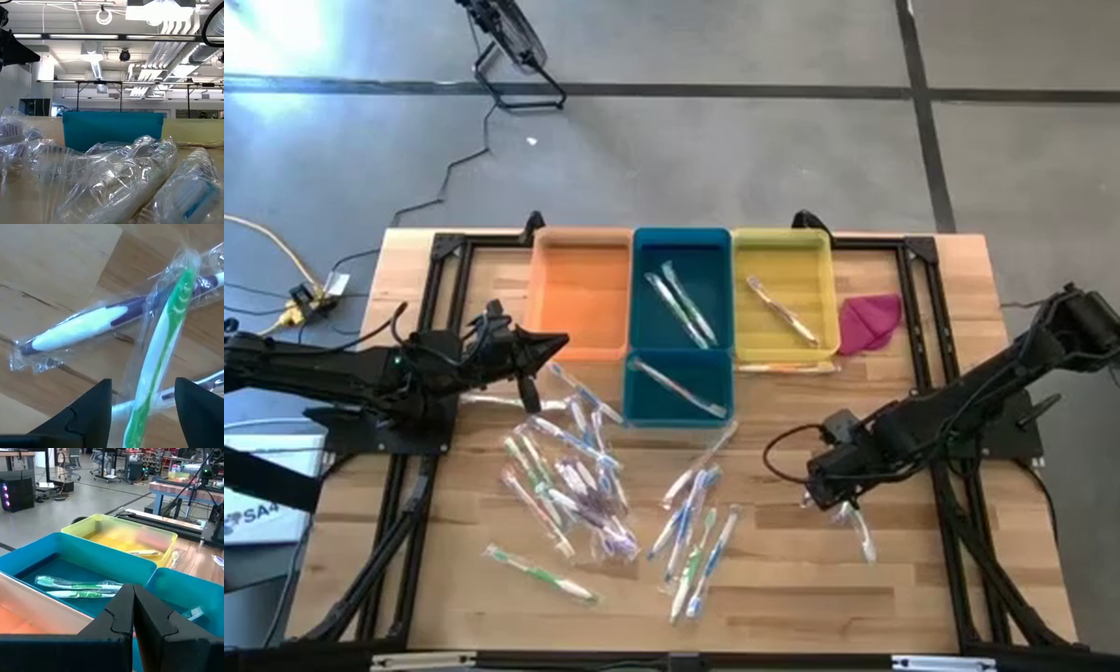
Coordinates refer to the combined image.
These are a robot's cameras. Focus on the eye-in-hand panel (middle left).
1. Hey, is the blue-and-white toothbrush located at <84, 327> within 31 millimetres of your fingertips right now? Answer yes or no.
No.
